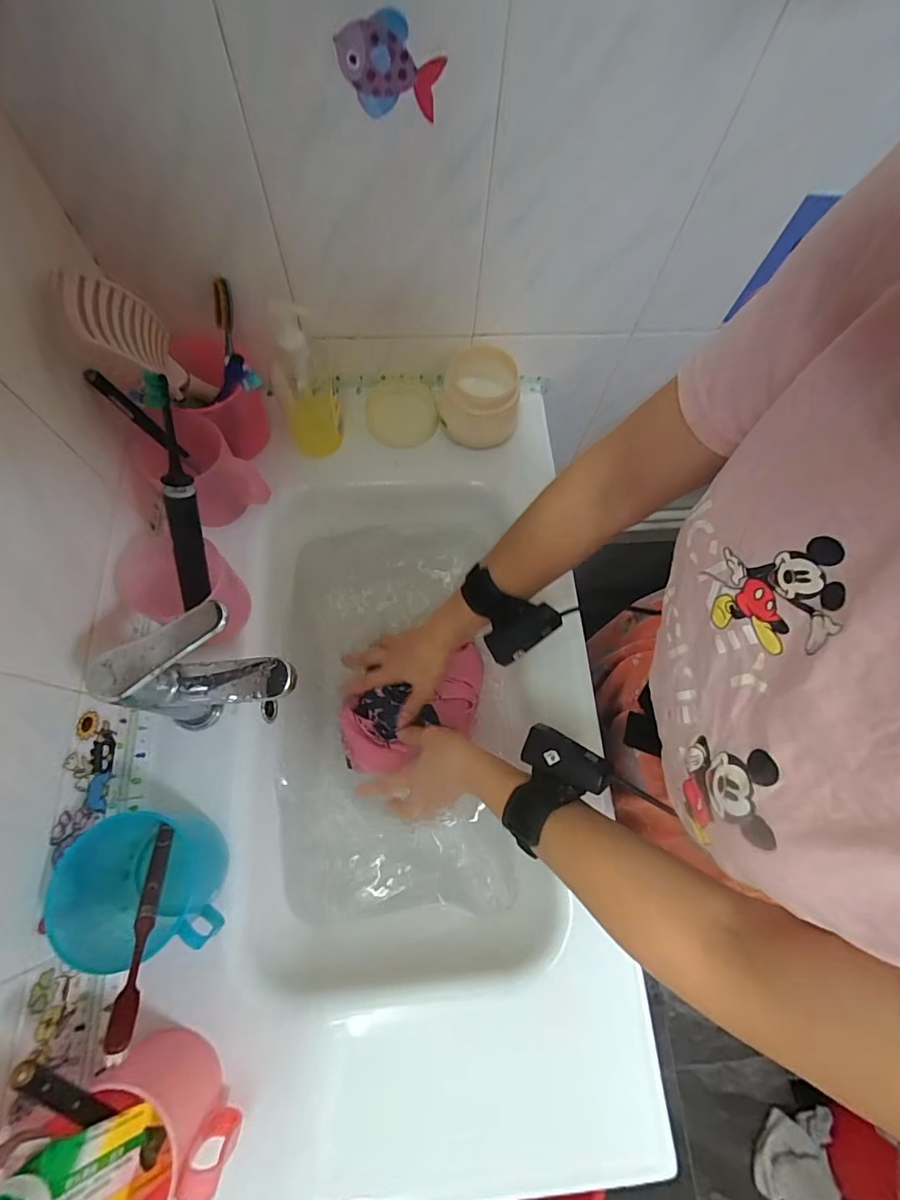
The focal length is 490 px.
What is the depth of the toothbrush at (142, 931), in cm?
35.5
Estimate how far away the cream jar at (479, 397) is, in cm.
58.2
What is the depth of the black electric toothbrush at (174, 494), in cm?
40.5
